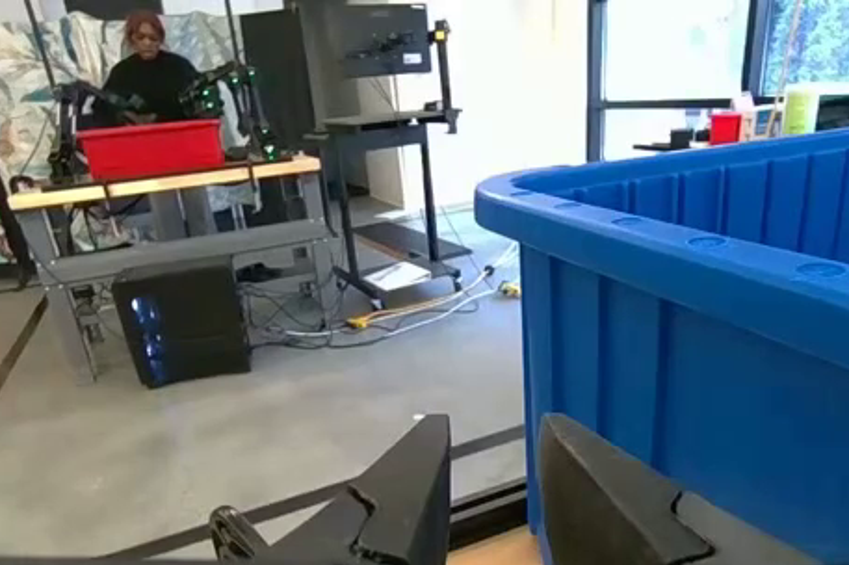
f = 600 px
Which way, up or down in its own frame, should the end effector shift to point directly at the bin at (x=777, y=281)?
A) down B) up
B
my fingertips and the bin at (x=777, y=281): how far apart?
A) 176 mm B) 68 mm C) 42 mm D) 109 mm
B
